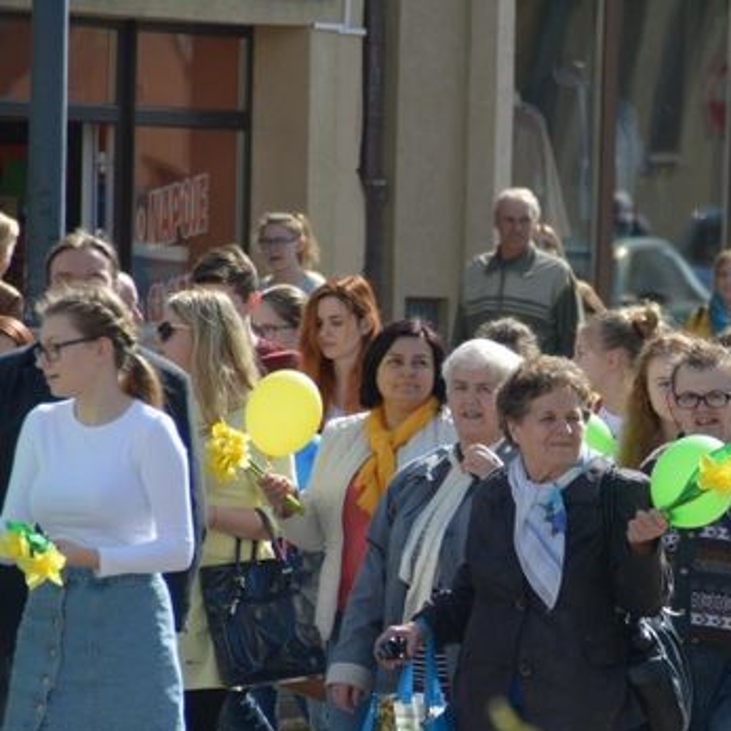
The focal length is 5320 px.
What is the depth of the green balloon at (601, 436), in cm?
1621.9
